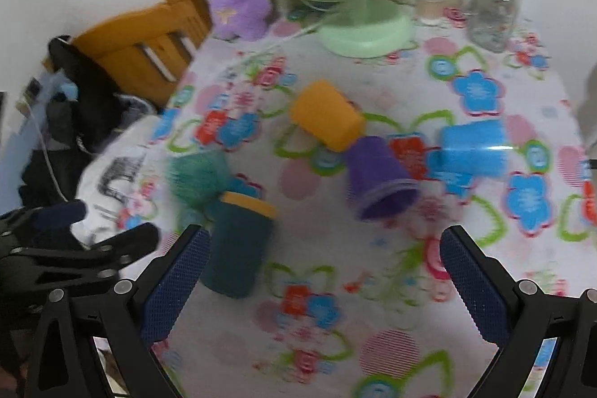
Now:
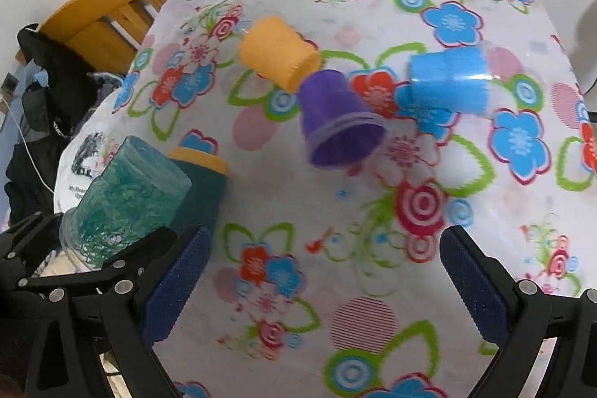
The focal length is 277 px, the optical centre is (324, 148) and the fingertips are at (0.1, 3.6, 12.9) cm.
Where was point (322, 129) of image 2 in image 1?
[371, 192]
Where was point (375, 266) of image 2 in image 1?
[402, 304]
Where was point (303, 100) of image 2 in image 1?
[351, 163]
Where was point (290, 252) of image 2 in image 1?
[329, 290]
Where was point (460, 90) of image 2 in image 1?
[483, 159]
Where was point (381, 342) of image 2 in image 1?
[404, 368]
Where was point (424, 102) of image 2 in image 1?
[451, 167]
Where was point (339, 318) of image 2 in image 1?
[369, 348]
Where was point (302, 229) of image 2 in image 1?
[341, 271]
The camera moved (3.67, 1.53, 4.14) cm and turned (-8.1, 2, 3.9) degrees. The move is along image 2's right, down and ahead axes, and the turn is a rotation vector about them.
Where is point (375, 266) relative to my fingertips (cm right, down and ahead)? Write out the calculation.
In image 1: (402, 304)
Lens distortion: too large to triangulate
Depth by eye ≈ 22.6 cm
Right of the camera ≈ 4.4 cm
Down from the camera ≈ 10.4 cm
Offset = (right, down, depth) − fingertips = (4.4, 10.4, 22.6) − (0.1, 3.6, 12.9) = (4.3, 6.8, 9.7) cm
Between the fingers? no
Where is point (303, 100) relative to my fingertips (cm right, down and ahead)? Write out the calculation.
In image 1: (351, 163)
Lens distortion: small
With the camera's turn undone = (351, 163) rotated by (8.1, -2, -3.9) degrees = (341, 122)
Shift in x = 341 − 303 = 38 px
Pixels from centre = 341 − 324 = 17 px
Depth = (focal length × move right − pixels from centre × move ahead) / shift = (277 × 3.67 − 17 × 4.14) / 38 = (1016.59 − 70.38) / 38 = 946.21 / 38 = 24.9 cm
Right of the camera = (x − centre x) × depth / focal length = (303 − 324) × 24.9 / 277 = -1.9 cm
Down from the camera = (y − centre y) × depth / focal length = (100 − 148) × 24.9 / 277 = -4.3 cm
Offset = (right, down, depth) − fingertips = (-1.9, -4.3, 24.9) − (0.1, 3.6, 12.9) = (-2.0, -7.9, 12.0) cm
Between the fingers? no
